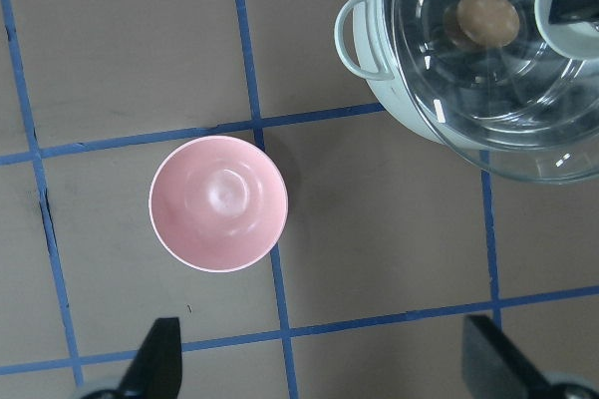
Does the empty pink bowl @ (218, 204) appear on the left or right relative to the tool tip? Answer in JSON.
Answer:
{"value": "left"}
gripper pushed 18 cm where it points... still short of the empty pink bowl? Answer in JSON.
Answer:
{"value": true}
